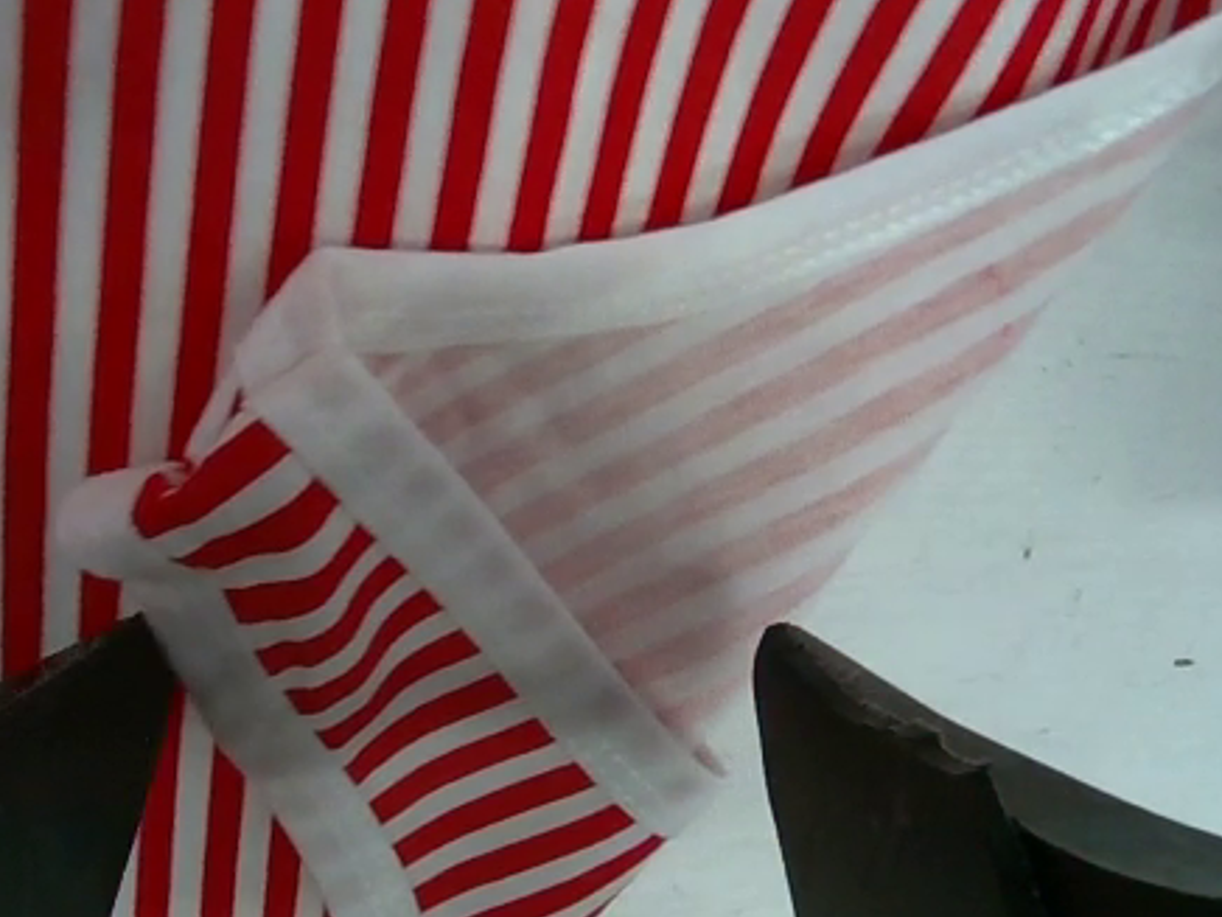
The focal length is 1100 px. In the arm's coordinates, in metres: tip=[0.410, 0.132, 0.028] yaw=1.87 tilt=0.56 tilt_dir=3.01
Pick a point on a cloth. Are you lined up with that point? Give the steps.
Cloth: at (444, 262)
Where the gripper would land: (448, 630)
Gap right in the image: about 0.000 m
Gap up in the image: about 0.051 m
Image right, in the arm's axes = (cos(yaw), sin(yaw)) = (cos(1.87), sin(1.87)) = (-0.295, 0.956)
Image up, in the arm's axes = (-sin(yaw), cos(yaw)) = (-0.956, -0.295)
Move = gap right * image right + gap up * image up = 0.000 * (-0.295, 0.956) + 0.051 * (-0.956, -0.295) = (-0.049, -0.015) m
Goal = tip + move = (0.410, 0.132) + (-0.049, -0.015) = (0.361, 0.117) m
Length of the move = sqrt((-0.049)^2 + (-0.015)^2) = 0.051 m
Lined up (within 0.02 m)? 0.051 >= 0.02, so no
